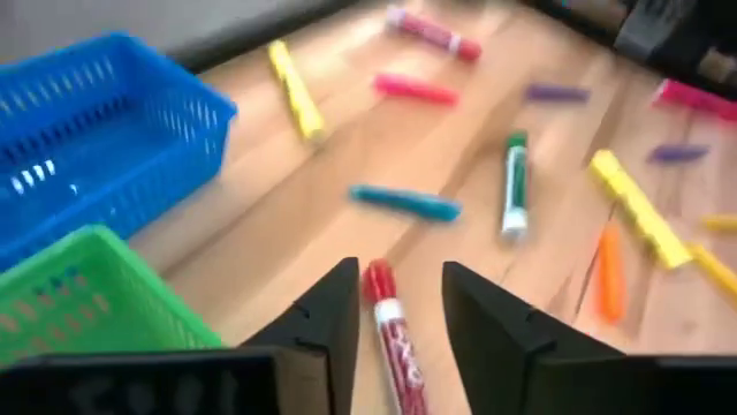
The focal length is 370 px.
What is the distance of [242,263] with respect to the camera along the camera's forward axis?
0.768 feet

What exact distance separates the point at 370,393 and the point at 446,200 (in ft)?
0.518

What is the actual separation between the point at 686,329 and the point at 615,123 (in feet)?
0.788

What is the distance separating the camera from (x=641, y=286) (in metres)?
0.289

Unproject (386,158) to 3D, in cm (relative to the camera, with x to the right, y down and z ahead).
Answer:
(1.2, -4.4, 31.4)

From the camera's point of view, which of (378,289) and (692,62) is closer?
(378,289)

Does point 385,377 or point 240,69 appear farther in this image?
point 240,69

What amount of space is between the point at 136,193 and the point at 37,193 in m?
0.086

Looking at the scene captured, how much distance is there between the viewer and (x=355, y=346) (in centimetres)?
9.4

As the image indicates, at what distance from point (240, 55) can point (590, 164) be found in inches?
14.06

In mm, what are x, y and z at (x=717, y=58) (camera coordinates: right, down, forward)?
(458, -202, 489)

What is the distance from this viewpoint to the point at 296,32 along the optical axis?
0.395 m

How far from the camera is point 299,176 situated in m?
0.284

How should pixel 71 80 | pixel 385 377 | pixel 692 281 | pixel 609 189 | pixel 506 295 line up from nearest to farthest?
pixel 506 295
pixel 385 377
pixel 71 80
pixel 692 281
pixel 609 189

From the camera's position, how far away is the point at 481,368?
7.9cm

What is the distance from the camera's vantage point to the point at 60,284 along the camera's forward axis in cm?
16.6

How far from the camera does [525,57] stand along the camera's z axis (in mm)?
468

